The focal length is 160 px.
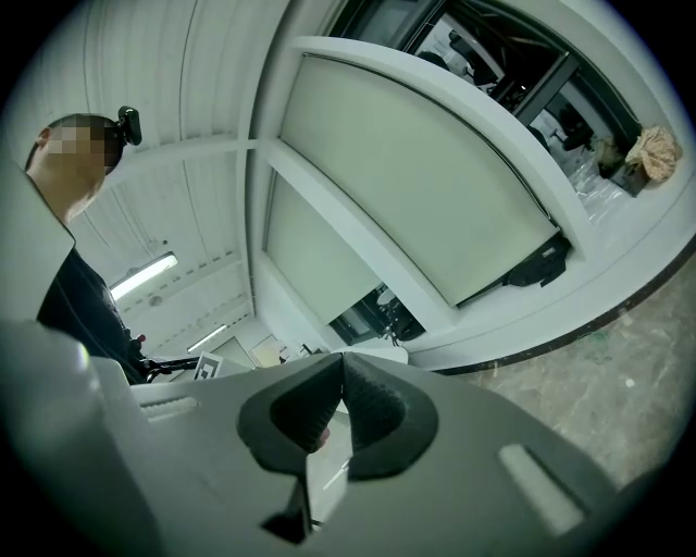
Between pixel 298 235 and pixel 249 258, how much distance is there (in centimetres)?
150.4

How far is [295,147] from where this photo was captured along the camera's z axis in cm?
114.5

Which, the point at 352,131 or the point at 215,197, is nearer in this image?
the point at 352,131

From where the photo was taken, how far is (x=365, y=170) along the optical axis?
2.986 feet

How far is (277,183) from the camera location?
1.579 meters

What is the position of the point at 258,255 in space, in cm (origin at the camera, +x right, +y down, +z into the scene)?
(-141.4, -28.2, 245.5)

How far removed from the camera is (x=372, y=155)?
2.752ft

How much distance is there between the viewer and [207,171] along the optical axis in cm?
117.1

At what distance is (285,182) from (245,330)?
4952 millimetres

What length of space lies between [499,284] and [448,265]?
364 mm

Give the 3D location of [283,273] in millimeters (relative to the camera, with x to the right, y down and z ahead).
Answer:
(-971, 15, 2443)

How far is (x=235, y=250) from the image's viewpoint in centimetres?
241.3

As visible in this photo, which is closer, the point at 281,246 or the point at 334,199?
the point at 334,199

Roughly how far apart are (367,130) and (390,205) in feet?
1.557

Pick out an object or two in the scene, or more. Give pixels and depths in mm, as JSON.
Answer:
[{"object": "blind", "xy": [425, 184], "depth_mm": 748}]

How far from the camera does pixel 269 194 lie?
1697 mm

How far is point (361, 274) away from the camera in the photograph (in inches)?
56.33

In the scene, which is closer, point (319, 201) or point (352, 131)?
point (352, 131)
